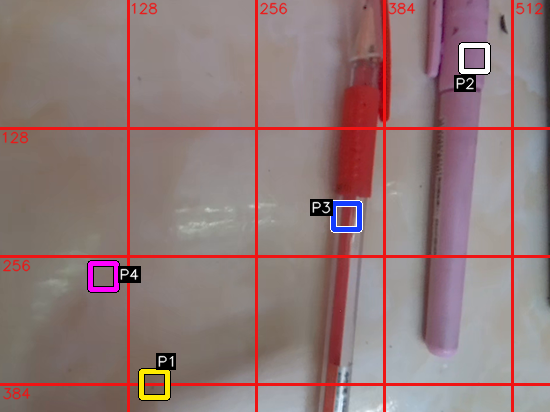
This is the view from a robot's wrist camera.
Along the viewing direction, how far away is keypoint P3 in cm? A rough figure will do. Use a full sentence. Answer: Keypoint P3 is at a depth of 12 cm.
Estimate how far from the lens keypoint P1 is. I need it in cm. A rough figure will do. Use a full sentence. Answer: The distance from the camera to keypoint P1 is 11 cm.
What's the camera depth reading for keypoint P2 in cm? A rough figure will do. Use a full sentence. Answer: The camera depth at keypoint P2 is 12 cm.
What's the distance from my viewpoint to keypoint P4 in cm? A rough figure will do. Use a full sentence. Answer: Seen from the camera, keypoint P4 lies at a depth of 10 cm.
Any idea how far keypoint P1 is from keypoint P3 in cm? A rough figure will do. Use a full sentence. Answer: In the real scene, keypoint P1 and keypoint P3 are separated by 7 cm, point to point.
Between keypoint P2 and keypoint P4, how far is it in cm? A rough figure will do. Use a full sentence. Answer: The 3D distance between keypoint P4 and keypoint P2 comes to 12 cm.
